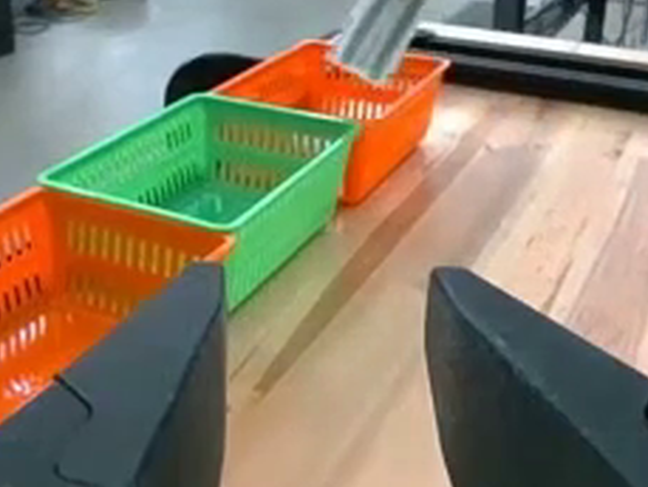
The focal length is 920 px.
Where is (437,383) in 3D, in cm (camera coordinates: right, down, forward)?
(1.2, 1.5, 10.3)

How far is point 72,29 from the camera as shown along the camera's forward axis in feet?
12.570

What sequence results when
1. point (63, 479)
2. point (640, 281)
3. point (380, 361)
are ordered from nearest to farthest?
point (63, 479) → point (380, 361) → point (640, 281)

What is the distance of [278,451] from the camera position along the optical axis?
0.362m

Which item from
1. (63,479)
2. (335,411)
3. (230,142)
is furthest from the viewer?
(230,142)

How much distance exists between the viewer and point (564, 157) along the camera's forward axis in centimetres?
63.8

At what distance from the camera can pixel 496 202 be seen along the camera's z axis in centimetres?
57.0

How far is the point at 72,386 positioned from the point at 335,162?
1.409 ft

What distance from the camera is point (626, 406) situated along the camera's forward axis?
0.245ft

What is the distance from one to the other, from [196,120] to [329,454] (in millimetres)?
254

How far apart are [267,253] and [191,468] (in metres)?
0.371

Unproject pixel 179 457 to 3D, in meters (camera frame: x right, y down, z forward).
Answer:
(-0.012, 0.017, 0.074)

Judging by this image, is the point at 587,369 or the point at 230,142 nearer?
the point at 587,369

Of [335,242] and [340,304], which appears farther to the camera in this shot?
[335,242]

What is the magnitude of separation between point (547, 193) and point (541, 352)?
51.6cm

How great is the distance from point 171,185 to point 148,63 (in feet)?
9.954

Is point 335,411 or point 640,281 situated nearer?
point 335,411

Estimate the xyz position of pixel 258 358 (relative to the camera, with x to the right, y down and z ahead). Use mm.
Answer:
(-30, 51, 417)

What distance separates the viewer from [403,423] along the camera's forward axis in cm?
38.1

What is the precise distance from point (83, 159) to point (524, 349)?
0.412 metres

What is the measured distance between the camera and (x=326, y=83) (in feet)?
2.154

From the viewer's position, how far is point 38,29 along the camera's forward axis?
3.825 m

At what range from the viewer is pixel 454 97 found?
745 mm
